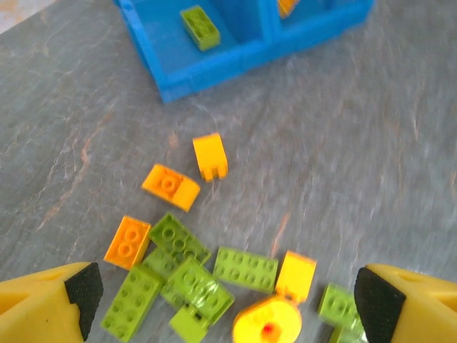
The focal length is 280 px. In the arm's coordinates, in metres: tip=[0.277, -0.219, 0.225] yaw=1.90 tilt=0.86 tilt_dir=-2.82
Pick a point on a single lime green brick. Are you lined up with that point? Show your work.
Single lime green brick: at (200, 26)
Spot straight below the gripper: (228, 288)
Error right in the picture ≈ -0.038 m
Error up in the picture ≈ 0.344 m
Picture right, in the arm's axes = (cos(yaw), sin(yaw)) = (cos(1.90), sin(1.90)) = (-0.323, 0.946)
Picture up, in the arm's axes = (-sin(yaw), cos(yaw)) = (-0.946, -0.323)
Move = error right × picture right + error up × picture up = -0.038 × (-0.323, 0.946) + 0.344 × (-0.946, -0.323) = (-0.313, -0.147) m
New position = tip + move = (0.277, -0.219) + (-0.313, -0.147) = (-0.036, -0.366) m
Length of the move = √((-0.313)² + (-0.147)²) = 0.346 m
Lined up (within 0.02 m)? 0.346 ≥ 0.02, so no
